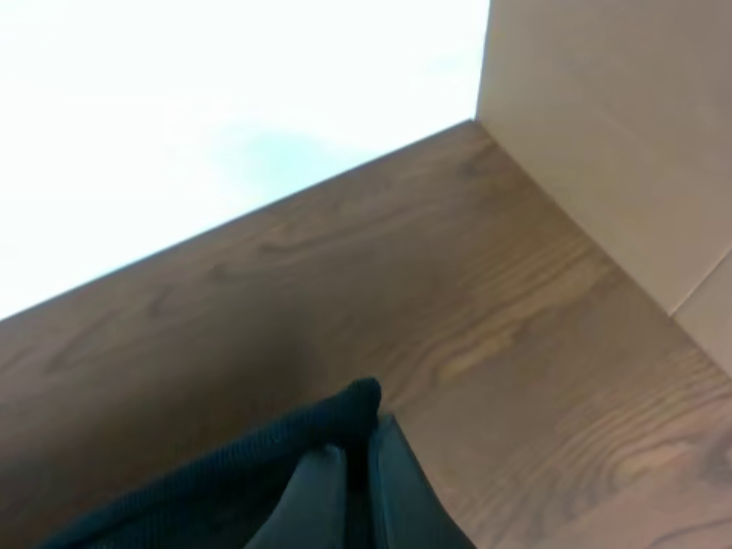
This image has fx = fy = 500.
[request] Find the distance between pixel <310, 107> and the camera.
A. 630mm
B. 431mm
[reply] A
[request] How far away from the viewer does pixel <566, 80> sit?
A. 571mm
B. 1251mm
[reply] A
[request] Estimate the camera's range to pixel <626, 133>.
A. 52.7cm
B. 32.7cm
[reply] A
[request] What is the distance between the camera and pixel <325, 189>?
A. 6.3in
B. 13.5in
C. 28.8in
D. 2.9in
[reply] C
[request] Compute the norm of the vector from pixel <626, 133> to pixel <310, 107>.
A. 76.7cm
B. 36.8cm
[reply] B
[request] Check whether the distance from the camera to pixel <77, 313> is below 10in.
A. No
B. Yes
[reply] A
